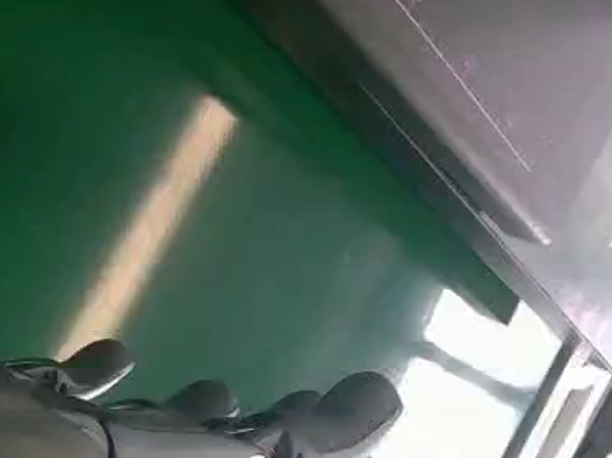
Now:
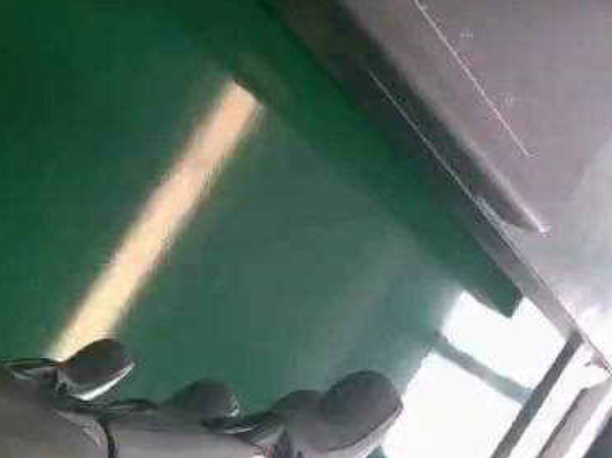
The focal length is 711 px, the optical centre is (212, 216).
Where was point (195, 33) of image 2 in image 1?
[203, 72]
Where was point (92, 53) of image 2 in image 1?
[106, 99]
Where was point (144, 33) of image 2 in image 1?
[156, 76]
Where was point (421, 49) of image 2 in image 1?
[428, 78]
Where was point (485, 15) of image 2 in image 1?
[486, 41]
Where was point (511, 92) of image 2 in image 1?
[512, 112]
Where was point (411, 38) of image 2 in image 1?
[419, 68]
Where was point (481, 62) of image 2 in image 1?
[484, 86]
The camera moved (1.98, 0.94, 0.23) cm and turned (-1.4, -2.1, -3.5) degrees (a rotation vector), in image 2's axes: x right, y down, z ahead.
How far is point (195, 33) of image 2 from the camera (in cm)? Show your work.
In image 1: (203, 72)
Lens distortion: small
Corrected for the turn = (203, 72) rotated by (1.4, 2.1, 3.5) degrees = (238, 54)
Parallax in x = 238 - 195 = 43 px
Pixels from centre = 238 - 212 = 26 px
Depth = (focal length * move right - pixels from centre * move ahead) / parallax = (711 * 1.98 - 26 * 0.23) / 43 = (1407.78 - 5.98) / 43 = 1401.8 / 43 = 32.6 cm
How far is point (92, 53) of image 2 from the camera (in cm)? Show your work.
In image 1: (106, 99)
Lens distortion: small
Corrected for the turn = (106, 99) rotated by (1.4, 2.1, 3.5) degrees = (140, 76)
Parallax in x = 140 - 92 = 48 px
Pixels from centre = 140 - 212 = -72 px
Depth = (focal length * move right - pixels from centre * move ahead) / parallax = (711 * 1.98 - (-72) * 0.23) / 48 = (1407.78 - (-16.56)) / 48 = 1424.34 / 48 = 29.7 cm
